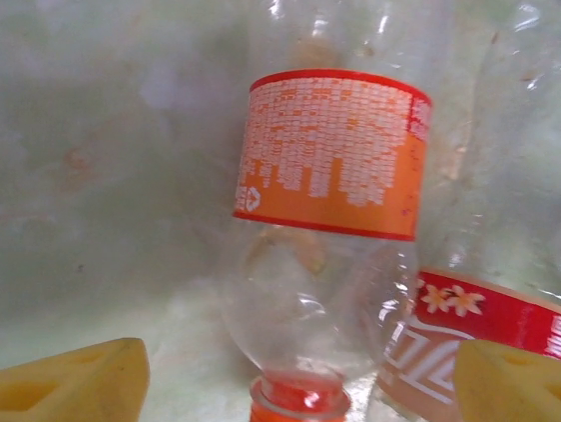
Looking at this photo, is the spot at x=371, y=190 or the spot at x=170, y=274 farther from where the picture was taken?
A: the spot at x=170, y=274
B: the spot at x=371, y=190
A: the spot at x=170, y=274
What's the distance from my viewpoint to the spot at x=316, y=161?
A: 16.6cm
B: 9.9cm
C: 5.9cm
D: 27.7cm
B: 9.9cm
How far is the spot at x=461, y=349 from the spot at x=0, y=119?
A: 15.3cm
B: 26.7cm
A: 15.3cm
